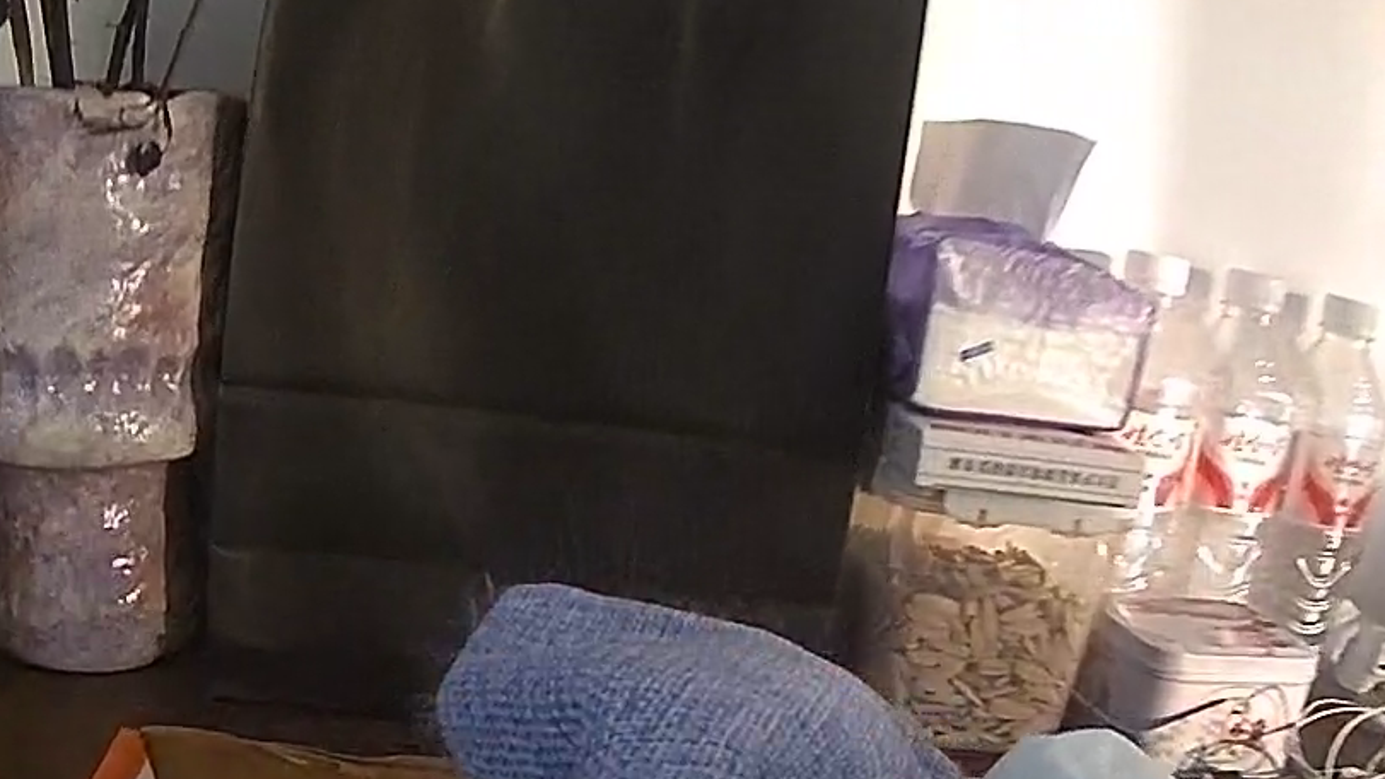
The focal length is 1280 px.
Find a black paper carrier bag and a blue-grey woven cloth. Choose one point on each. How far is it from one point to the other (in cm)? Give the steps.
Black paper carrier bag: pixel (574, 178), depth ≈ 46.2 cm
Blue-grey woven cloth: pixel (670, 757), depth ≈ 13.5 cm
Difference across the image ≈ 17.2 cm
Depth difference = 46.2 − 13.5 = 32.7 cm
Total distance = √(difference across the image² + depth difference²) = √(17.2² + 32.7²) = 36.9 cm
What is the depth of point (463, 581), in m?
0.499
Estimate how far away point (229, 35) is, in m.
0.484
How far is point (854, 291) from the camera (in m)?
0.473
